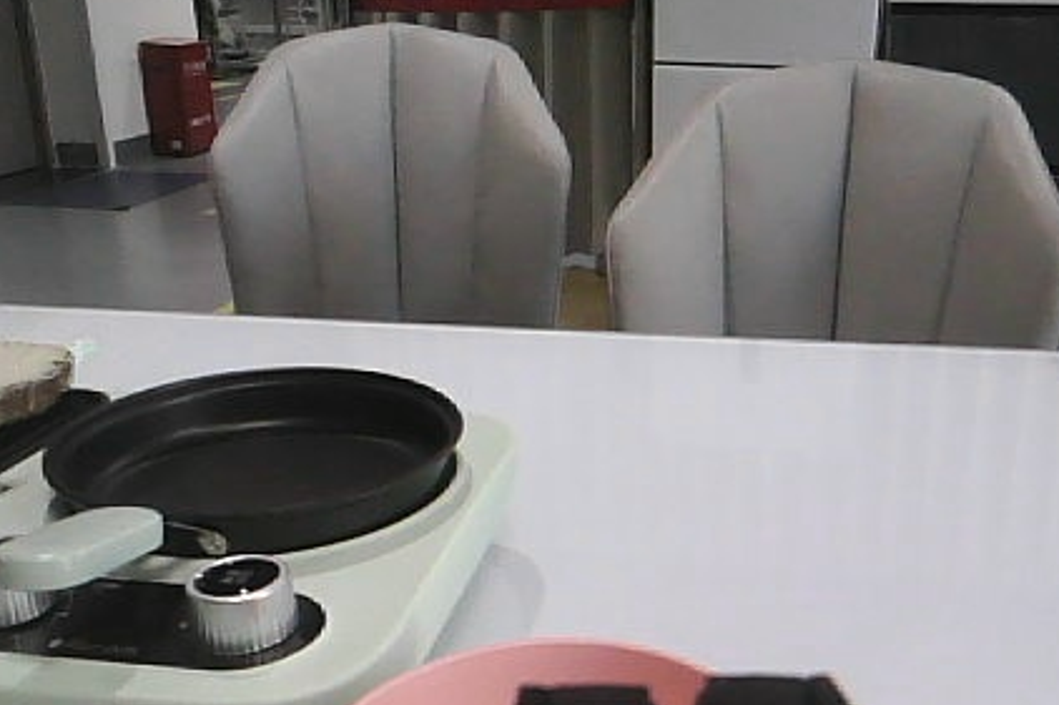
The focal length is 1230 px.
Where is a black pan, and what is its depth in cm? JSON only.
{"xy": [279, 457], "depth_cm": 55.3}
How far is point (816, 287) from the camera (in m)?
1.363
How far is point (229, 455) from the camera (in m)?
0.552
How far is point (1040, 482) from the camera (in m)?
0.674
